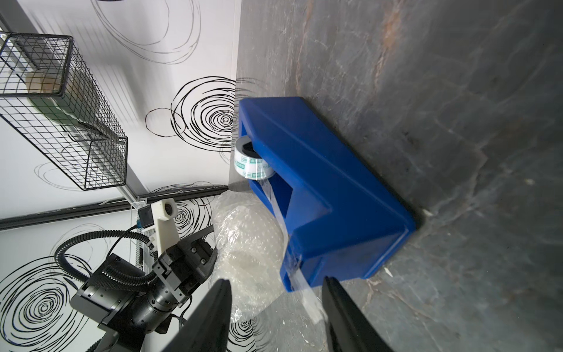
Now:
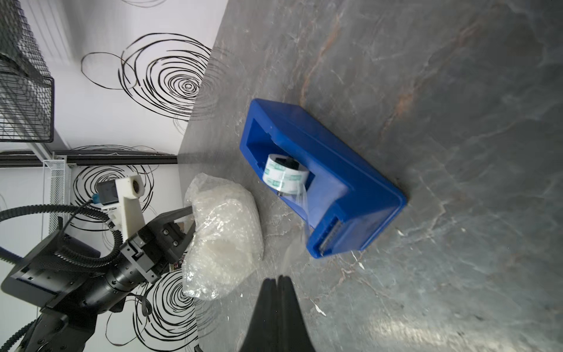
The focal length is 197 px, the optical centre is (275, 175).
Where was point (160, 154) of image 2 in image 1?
[215, 186]
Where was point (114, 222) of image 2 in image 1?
[154, 243]
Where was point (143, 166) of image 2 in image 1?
[202, 199]
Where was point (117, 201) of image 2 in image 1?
[153, 223]
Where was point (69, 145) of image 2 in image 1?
[148, 189]
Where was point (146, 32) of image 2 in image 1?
[184, 82]
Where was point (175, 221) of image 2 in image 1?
[205, 239]
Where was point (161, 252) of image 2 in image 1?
[190, 271]
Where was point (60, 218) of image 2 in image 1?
[141, 249]
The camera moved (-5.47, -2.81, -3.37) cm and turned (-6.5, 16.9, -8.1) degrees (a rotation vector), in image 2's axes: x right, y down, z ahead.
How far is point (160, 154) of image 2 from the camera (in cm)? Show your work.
In image 1: (215, 186)
Lens distortion: small
With the camera's turn undone = (215, 186) rotated by (6.5, -16.9, 8.1) degrees = (143, 149)
Parallax in x = 143 - 160 = -17 px
Pixels from centre = 143 - 275 = -132 px
Depth = (focal length * move right - pixels from centre * move ahead) / parallax = (197 * (-5.47) - (-132) * (-3.37)) / (-17) = (-1077.59 - 444.84) / (-17) = -1522.43 / (-17) = 89.6 cm
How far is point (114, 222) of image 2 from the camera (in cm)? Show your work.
In image 1: (154, 243)
Lens distortion: small
With the camera's turn undone = (154, 243) rotated by (6.5, -16.9, 8.1) degrees = (49, 208)
Parallax in x = 49 - 114 = -65 px
Pixels from centre = 49 - 275 = -226 px
Depth = (focal length * move right - pixels from centre * move ahead) / parallax = (197 * (-5.47) - (-226) * (-3.37)) / (-65) = (-1077.59 - 761.62) / (-65) = -1839.21 / (-65) = 28.3 cm
